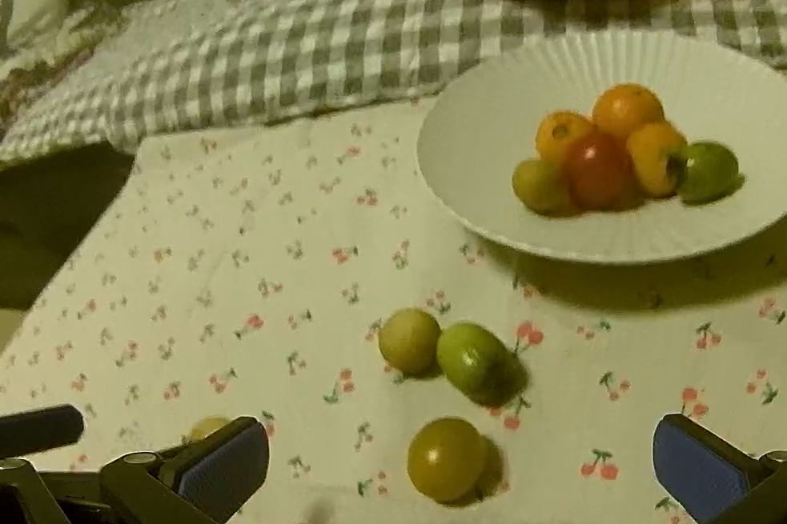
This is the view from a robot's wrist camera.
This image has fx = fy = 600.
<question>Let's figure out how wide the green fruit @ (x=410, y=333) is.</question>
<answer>I'd estimate 25 millimetres.</answer>
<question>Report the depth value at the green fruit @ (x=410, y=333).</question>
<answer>Looks like 245 millimetres.</answer>
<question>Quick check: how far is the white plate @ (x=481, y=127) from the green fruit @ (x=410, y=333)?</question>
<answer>My estimate is 141 millimetres.</answer>
